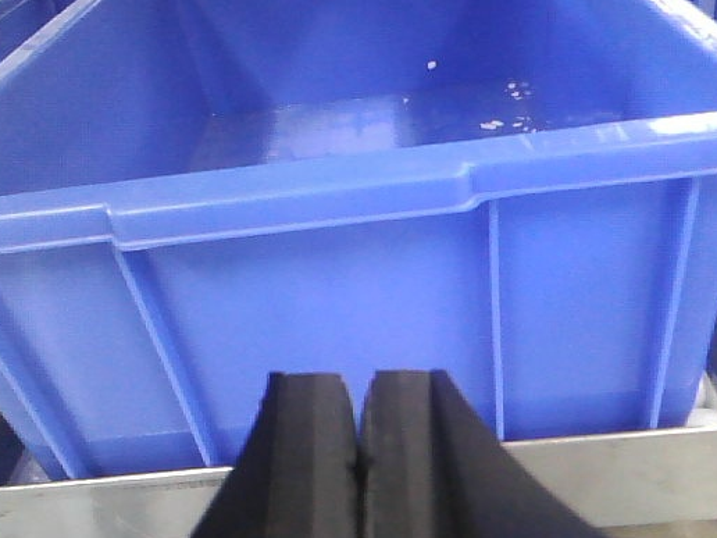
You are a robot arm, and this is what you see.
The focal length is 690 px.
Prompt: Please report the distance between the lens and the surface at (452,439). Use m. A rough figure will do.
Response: Roughly 0.09m

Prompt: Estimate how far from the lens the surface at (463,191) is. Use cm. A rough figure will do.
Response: Roughly 23cm

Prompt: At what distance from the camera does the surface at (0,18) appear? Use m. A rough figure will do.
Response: Roughly 0.53m

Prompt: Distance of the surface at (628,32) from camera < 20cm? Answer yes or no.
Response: No

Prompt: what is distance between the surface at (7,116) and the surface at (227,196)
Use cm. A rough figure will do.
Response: Roughly 19cm

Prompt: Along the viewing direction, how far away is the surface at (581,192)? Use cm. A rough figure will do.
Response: Roughly 24cm

